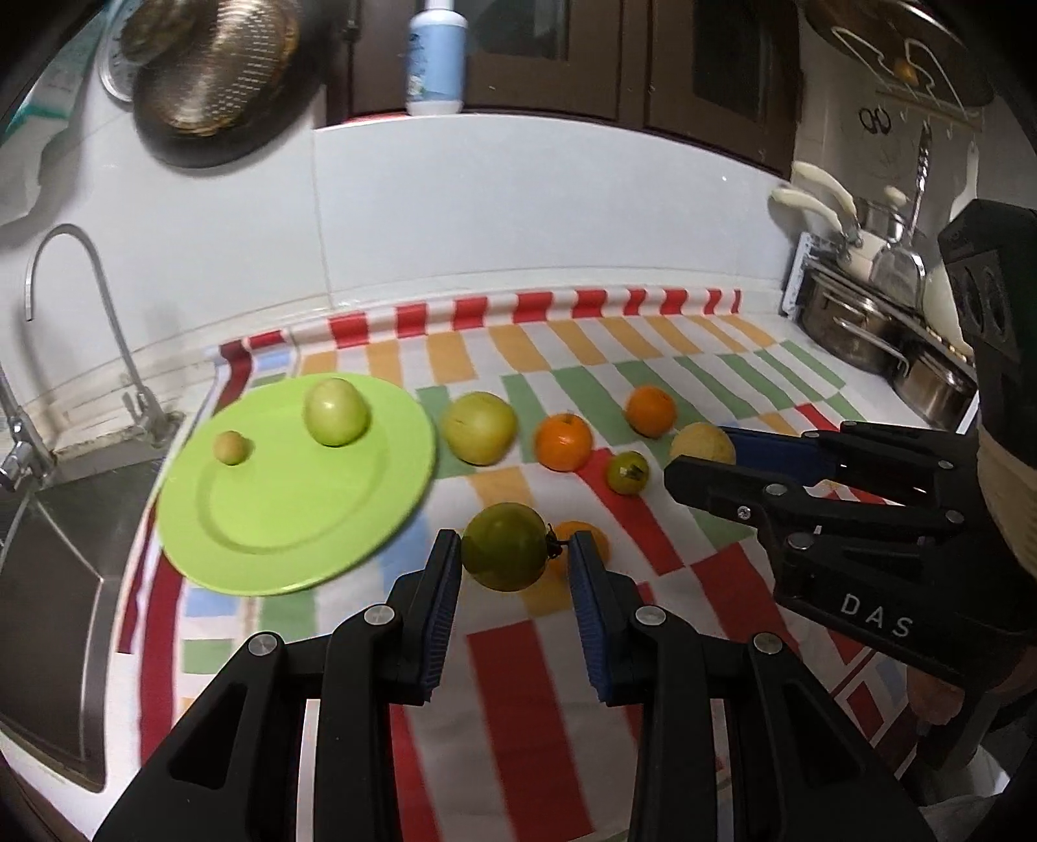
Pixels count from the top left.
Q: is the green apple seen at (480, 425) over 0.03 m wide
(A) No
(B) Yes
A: B
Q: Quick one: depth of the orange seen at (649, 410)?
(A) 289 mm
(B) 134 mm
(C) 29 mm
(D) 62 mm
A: A
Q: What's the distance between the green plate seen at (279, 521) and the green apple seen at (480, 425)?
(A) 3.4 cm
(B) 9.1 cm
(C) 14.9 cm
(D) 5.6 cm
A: C
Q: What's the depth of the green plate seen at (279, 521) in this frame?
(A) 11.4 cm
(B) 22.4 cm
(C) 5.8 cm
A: B
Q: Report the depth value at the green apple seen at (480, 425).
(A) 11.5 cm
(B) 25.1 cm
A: B
